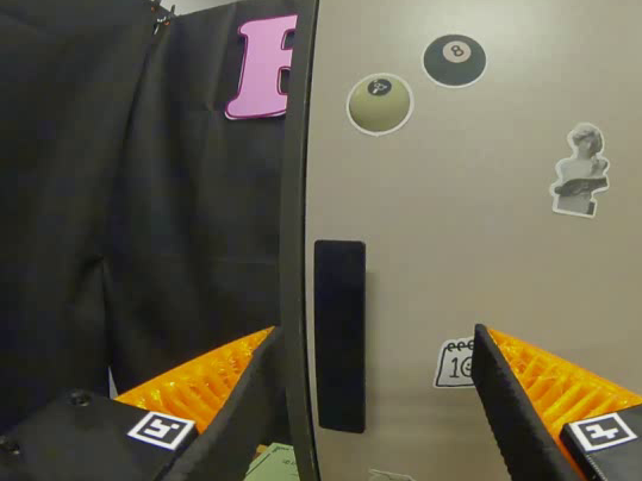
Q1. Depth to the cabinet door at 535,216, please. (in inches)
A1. 7.9 inches.

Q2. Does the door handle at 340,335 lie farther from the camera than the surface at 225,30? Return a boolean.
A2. False

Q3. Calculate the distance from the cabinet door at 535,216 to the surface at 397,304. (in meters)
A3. 0.105 meters.

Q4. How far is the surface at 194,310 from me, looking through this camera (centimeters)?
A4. 84.0 centimeters.

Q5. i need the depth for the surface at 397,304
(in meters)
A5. 0.235 meters.

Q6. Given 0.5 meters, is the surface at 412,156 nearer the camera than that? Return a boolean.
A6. True

